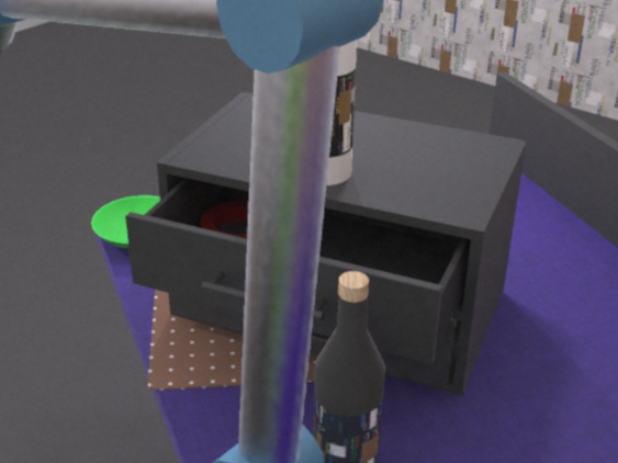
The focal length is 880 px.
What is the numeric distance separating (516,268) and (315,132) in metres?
0.875

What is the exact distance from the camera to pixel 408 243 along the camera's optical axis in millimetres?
1254

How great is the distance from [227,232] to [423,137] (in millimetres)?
311

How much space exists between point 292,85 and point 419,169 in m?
0.580

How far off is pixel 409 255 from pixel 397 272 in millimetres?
47

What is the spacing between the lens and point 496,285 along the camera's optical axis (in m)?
1.295

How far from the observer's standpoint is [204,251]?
1.086 metres

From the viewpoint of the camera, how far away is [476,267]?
42.60 inches

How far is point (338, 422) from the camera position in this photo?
95.5 centimetres

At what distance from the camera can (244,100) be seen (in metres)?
1.377

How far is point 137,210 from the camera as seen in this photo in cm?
156.4

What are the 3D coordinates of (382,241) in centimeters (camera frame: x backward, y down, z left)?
(-125.5, 1.5, -10.4)

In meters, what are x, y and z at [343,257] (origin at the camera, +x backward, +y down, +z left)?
(-1.221, 0.035, -0.047)

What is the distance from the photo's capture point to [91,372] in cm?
227.5

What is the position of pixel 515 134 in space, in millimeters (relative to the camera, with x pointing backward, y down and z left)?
(-1728, -188, -399)

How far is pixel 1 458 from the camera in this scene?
79.55 inches
